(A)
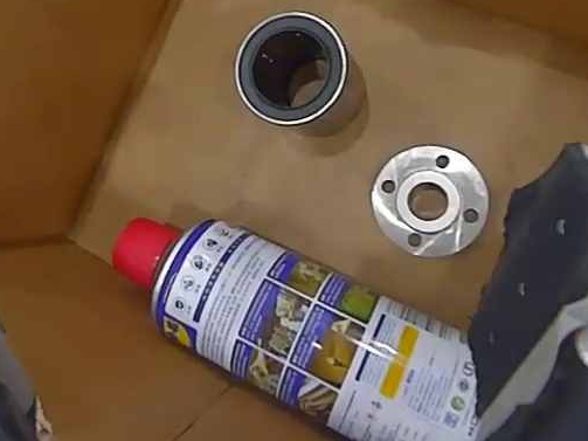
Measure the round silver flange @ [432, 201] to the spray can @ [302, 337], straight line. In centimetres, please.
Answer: About 10.0 centimeters
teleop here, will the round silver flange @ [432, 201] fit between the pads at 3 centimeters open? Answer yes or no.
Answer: No
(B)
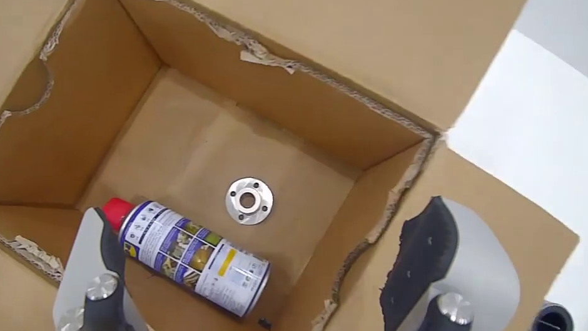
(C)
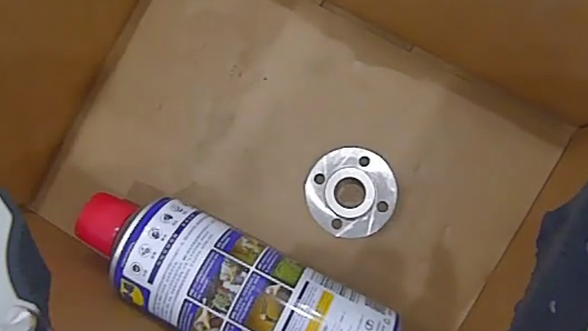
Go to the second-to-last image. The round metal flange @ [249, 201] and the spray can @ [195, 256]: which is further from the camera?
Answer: The round metal flange
